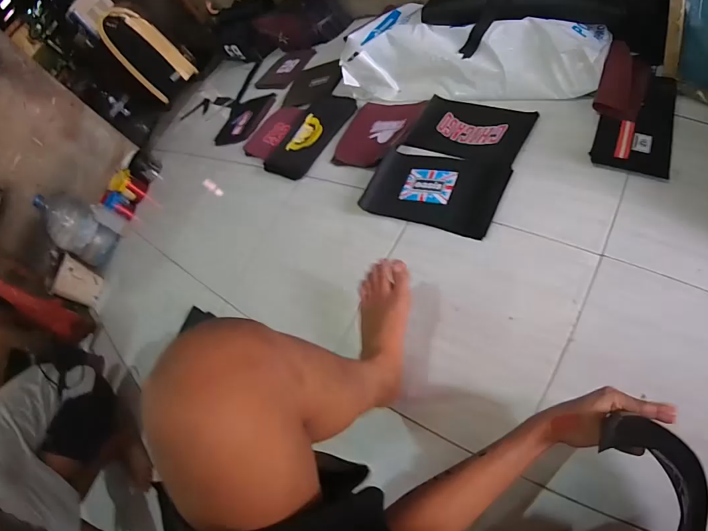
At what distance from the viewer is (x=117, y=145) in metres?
1.507

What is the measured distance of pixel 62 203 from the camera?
1442 mm

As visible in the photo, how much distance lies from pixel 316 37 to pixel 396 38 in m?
0.563

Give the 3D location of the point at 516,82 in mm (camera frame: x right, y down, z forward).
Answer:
(348, -423, 806)

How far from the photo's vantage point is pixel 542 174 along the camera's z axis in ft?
2.361

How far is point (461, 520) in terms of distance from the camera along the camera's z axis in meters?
0.351

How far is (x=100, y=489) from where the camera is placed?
0.917 metres

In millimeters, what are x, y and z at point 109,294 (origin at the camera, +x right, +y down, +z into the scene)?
(-995, 98, 1428)

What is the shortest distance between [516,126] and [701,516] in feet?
2.593

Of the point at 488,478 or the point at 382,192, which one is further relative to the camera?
the point at 382,192

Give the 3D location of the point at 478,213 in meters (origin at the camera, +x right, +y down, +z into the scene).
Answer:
(0.238, -0.102, 0.758)

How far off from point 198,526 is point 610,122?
91.6cm

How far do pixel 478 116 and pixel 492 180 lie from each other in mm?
202

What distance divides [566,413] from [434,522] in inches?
7.60

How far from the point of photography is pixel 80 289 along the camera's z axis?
1.385m

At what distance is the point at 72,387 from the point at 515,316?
1.056m

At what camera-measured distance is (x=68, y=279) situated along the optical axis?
4.384ft

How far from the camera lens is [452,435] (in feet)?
1.996

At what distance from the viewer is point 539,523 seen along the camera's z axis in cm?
47.2

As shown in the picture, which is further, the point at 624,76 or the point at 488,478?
the point at 624,76
